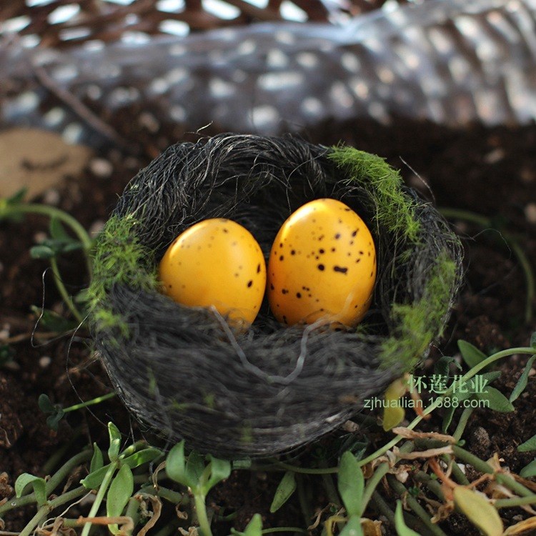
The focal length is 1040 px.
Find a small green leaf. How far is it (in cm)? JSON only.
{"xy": [351, 484], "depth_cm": 19.1}
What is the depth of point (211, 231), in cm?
20.9
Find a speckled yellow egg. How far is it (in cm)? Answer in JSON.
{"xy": [321, 266], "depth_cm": 20.9}
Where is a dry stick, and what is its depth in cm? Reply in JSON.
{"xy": [79, 108], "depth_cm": 31.7}
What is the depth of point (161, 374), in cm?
18.7
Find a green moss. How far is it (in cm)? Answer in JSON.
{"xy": [118, 270], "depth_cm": 20.5}
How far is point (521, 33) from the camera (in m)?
0.321
